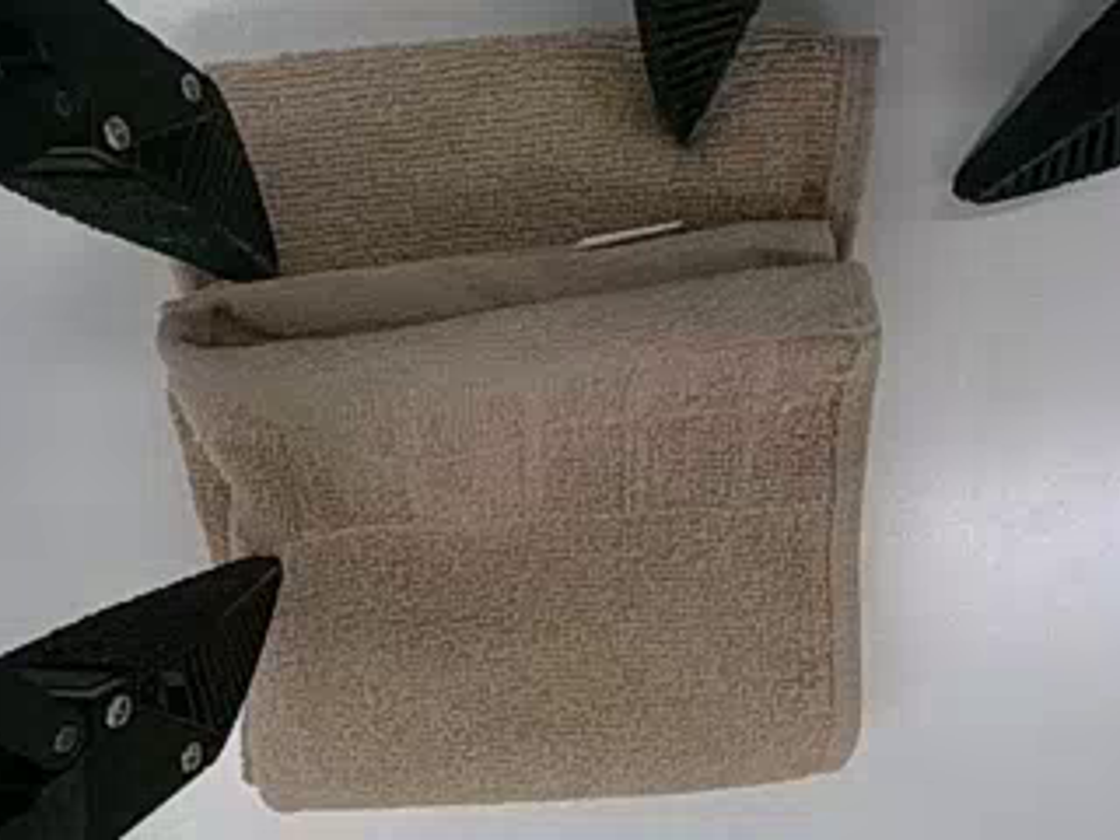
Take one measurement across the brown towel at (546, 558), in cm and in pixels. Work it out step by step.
Actual size ≈ 15.5 cm
Opposite edges: (510, 255), (574, 794)
Apparent size = sqrt((574 - 510)^2 + (794 - 255)^2) = 543 px
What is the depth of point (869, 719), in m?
0.290
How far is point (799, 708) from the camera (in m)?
0.218
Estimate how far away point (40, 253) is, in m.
0.224
